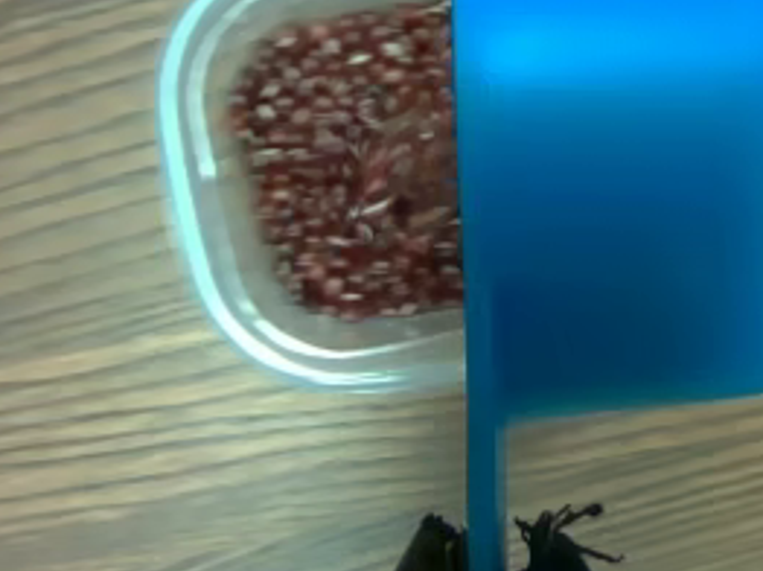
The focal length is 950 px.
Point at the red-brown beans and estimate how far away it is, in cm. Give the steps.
Location: (336, 176)
Edges: (337, 17), (349, 319)
Span in pixels = √((349 − 337)² + (319 − 17)²) = 302 px
Actual span ≈ 8.3 cm
Depth = focal length × actual span ÷ span in pixels = 950 × 8.3 ÷ 302 = 26.1 cm
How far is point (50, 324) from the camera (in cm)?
29.8
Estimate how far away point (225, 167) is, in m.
0.239
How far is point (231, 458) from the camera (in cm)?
30.4
